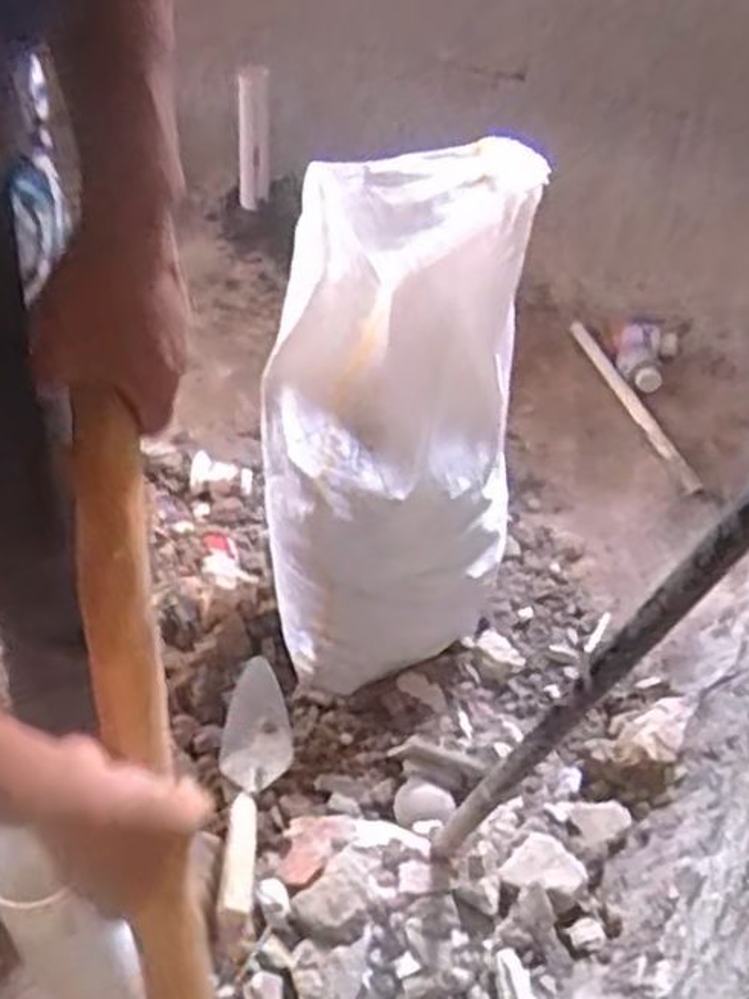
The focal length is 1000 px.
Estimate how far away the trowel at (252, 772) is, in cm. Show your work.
Edges: (264, 656), (222, 909)
Actual span ~ 28.8 cm
Span in the image = sqrt((264 - 222)**2 + (909 - 656)**2) = 256 px
Depth = focal length * actual span / span in the image = 1000 * 28.8 / 256 = 112.5 cm
